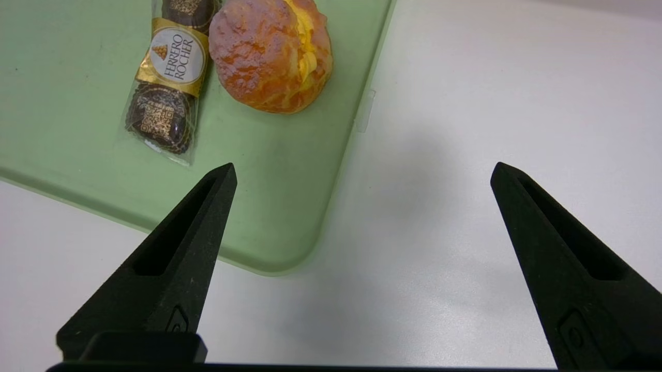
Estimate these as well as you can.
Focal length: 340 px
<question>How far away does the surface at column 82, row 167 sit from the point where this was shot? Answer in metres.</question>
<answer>0.257 metres</answer>
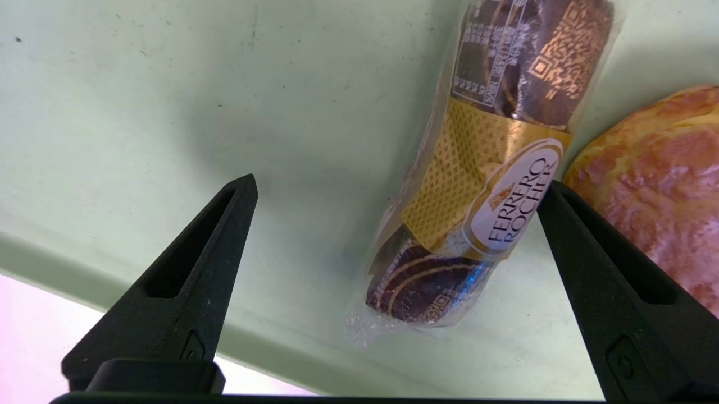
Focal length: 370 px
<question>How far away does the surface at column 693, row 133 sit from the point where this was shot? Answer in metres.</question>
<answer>0.091 metres</answer>
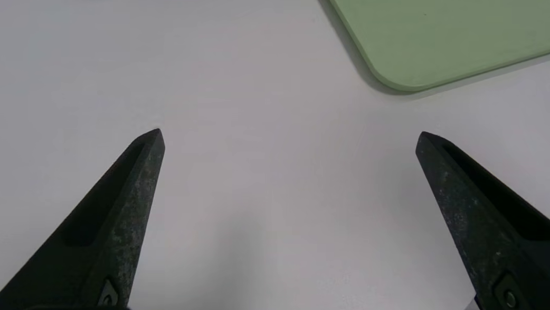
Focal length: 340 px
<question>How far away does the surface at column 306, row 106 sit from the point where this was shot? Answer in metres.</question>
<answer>0.296 metres</answer>
